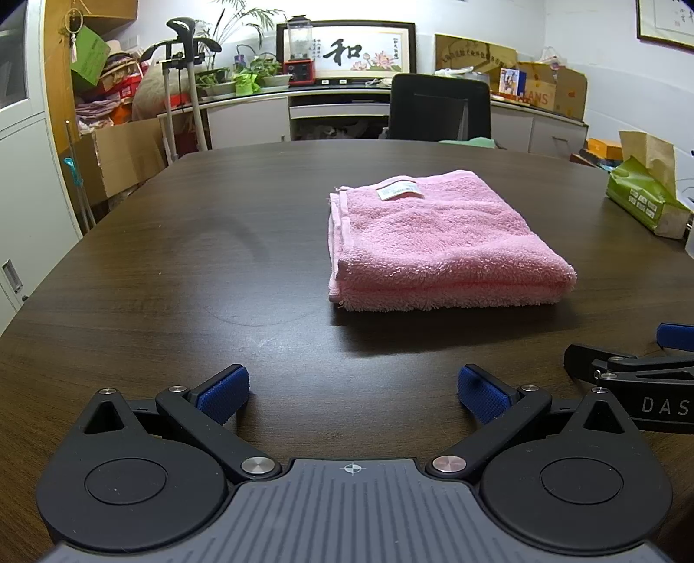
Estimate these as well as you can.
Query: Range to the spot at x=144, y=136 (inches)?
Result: 49.2 inches
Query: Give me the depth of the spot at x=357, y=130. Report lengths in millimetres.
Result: 1640 millimetres
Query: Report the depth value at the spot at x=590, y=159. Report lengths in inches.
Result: 41.9 inches
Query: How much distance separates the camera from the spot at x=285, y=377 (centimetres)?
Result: 15.6 centimetres
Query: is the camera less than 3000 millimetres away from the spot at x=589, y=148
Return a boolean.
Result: True
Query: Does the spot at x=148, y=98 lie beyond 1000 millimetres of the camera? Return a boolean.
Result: True
